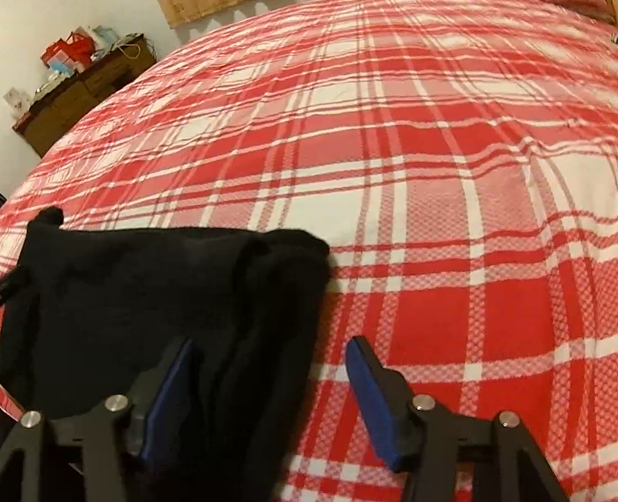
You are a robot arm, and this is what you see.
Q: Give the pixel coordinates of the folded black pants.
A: <157, 292>
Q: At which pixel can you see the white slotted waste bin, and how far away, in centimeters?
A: I can't spot any white slotted waste bin.
